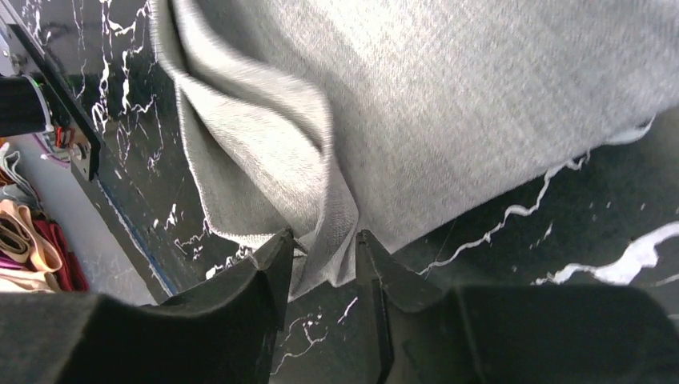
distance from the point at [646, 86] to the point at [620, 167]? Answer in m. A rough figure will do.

roughly 0.03 m

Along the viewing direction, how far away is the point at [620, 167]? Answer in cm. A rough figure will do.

It's roughly 11 cm from the lens.

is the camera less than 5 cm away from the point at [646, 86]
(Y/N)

N.

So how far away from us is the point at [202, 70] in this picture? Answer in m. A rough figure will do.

The point at [202, 70] sits about 0.17 m away.

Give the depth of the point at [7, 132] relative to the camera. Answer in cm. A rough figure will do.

37 cm, roughly.

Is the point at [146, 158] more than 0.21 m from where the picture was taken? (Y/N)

Y.

